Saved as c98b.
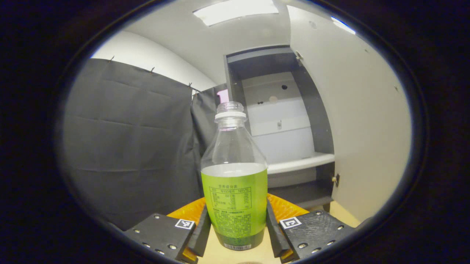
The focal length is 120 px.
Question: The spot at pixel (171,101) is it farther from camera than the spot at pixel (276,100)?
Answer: yes

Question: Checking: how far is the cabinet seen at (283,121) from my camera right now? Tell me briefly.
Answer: 0.655 m.

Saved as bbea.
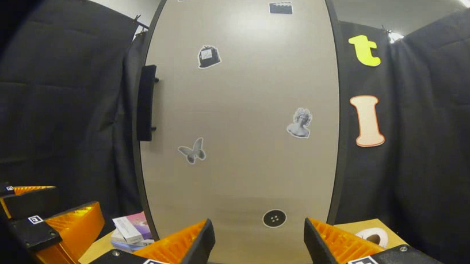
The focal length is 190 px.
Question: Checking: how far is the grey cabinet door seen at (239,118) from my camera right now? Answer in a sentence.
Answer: It's about 0.191 m away.

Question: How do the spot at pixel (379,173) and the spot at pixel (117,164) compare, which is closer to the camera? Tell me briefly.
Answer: Going with the spot at pixel (379,173).

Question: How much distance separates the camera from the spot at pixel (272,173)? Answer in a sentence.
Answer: The camera is 0.188 m from the spot at pixel (272,173).

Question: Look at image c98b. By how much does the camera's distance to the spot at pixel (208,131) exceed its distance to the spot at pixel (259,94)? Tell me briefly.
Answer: Close to 0.438 m.

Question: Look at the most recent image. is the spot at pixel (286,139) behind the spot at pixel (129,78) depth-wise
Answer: no

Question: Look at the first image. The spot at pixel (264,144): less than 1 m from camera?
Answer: yes

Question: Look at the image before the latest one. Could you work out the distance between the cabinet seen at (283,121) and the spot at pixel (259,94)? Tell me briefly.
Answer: About 0.255 m apart.

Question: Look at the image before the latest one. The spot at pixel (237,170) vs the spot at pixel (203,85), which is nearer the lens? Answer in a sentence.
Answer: The closer one is the spot at pixel (237,170).

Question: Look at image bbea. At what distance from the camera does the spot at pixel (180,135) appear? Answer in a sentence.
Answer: It's roughly 0.200 m from the lens.

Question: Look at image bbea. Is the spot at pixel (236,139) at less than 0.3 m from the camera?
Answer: yes

